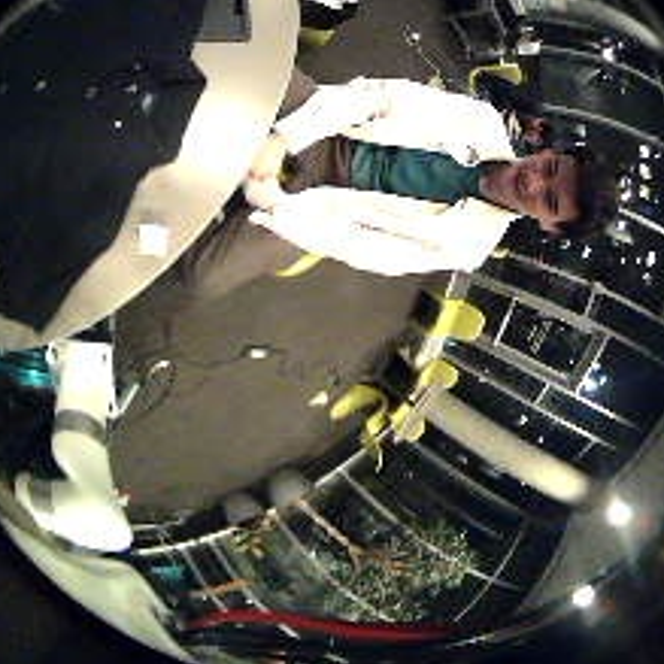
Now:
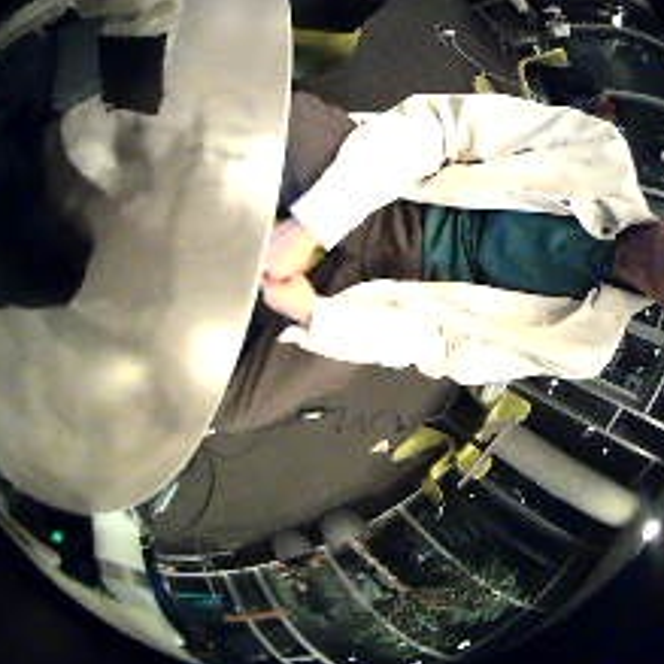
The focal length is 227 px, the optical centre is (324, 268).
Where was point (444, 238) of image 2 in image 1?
[366, 163]
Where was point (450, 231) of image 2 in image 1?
[370, 159]
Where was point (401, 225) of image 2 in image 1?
[339, 155]
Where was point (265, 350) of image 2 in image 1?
[237, 226]
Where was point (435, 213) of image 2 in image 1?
[361, 147]
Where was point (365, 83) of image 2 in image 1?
[331, 67]
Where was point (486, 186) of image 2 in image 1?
[395, 132]
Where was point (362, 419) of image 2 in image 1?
[302, 366]
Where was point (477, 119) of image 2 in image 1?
[394, 94]
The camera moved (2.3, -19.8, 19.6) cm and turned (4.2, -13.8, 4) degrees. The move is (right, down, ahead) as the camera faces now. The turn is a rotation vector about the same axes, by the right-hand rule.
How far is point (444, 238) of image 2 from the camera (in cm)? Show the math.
Match in image 1: (366, 163)
Lens distortion: too large to triangulate
Estimated depth ≈ 36.2 cm
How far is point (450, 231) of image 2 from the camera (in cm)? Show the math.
Match in image 1: (370, 159)
Lens distortion: too large to triangulate
Estimated depth ≈ 36.1 cm
